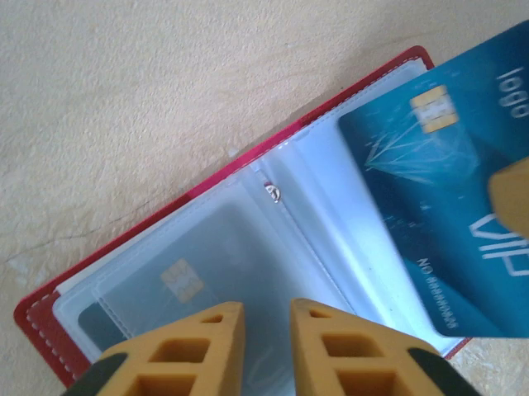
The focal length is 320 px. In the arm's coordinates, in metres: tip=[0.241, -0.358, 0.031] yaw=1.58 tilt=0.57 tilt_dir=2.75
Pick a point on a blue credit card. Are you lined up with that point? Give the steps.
Blue credit card: at (430, 206)
Going straight down, the gripper lands at: (260, 309)
Gap right in the picture ≈ 0.048 m
Gap up in the picture ≈ 0.032 m
Picture right, in the arm's axes = (cos(yaw), sin(yaw)) = (cos(1.58), sin(1.58)) = (-0.009, 1.000)
Picture up, in the arm's axes = (-sin(yaw), cos(yaw)) = (-1.000, -0.009)
Move = gap right × picture right + gap up × picture up = 0.048 × (-0.009, 1.000) + 0.032 × (-1.000, -0.009) = (-0.032, 0.048) m
Goal = tip + move = (0.241, -0.358) + (-0.032, 0.048) = (0.209, -0.310) m
Distance to move = √((-0.032)² + 0.048²) = 0.058 m
Lined up (within 0.02 m)? 0.058 ≥ 0.02, so no
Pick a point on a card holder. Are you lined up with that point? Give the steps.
Card holder: at (37, 330)
Going straight down, the gripper lands at: (260, 309)
Gap right in the picture ≈ -0.063 m
Gap up in the picture ≈ -0.004 m
Picture right, in the arm's axes = (cos(yaw), sin(yaw)) = (cos(1.58), sin(1.58)) = (-0.009, 1.000)
Picture up, in the arm's axes = (-sin(yaw), cos(yaw)) = (-1.000, -0.009)
Move = gap right × picture right + gap up × picture up = -0.063 × (-0.009, 1.000) + (-0.004) × (-1.000, -0.009) = (0.005, -0.063) m
Goal = tip + move = (0.241, -0.358) + (0.005, -0.063) = (0.246, -0.421) m
Distance to move = √(0.005² + (-0.063)²) = 0.063 m
Lined up (within 0.02 m)? 0.063 ≥ 0.02, so no
